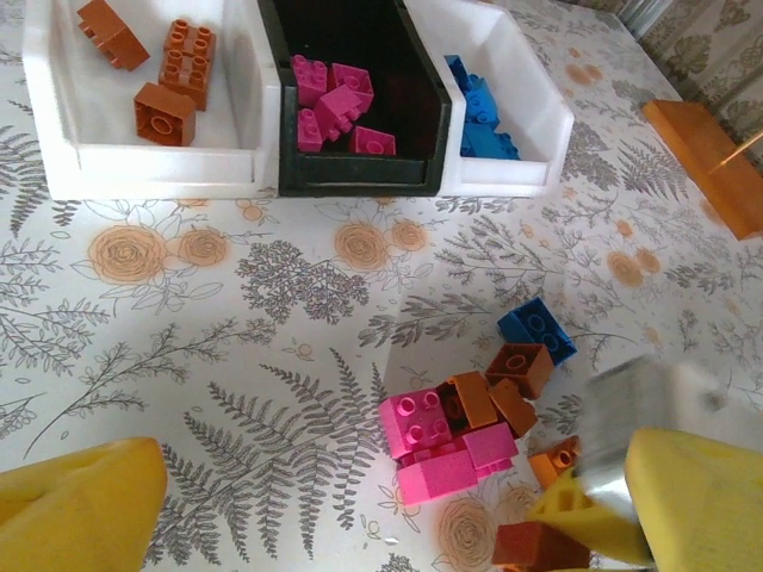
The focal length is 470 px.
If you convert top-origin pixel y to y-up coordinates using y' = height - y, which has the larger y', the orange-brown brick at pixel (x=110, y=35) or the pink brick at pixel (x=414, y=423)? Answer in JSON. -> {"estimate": "the orange-brown brick"}
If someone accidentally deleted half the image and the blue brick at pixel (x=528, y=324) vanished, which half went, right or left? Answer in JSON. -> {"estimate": "right"}
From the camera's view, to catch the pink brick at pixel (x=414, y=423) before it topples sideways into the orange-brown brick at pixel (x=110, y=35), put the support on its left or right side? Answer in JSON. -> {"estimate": "left"}
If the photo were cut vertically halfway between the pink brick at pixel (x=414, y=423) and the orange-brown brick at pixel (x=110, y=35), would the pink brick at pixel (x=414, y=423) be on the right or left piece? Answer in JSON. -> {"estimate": "right"}
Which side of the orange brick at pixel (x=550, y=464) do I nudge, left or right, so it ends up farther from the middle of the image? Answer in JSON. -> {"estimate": "left"}
